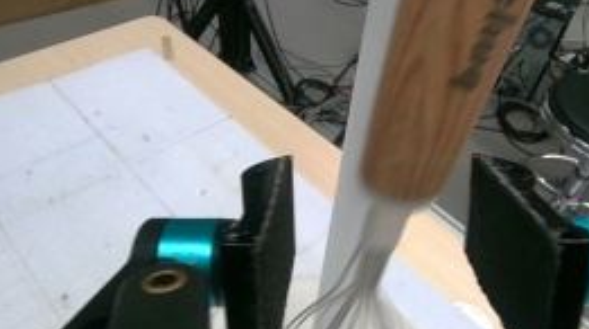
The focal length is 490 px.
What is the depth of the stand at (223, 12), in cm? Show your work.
Real span ≈ 23.6 cm
Opposite edges: (185, 22), (255, 4)
Span in pixels = √((255 − 185)² + (22 − 4)²) = 72 px
Depth = focal length × real span ÷ span in pixels = 490 × 23.6 ÷ 72 = 160.6 cm
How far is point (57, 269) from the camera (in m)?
0.426
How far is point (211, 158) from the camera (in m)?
0.536
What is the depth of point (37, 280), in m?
0.416
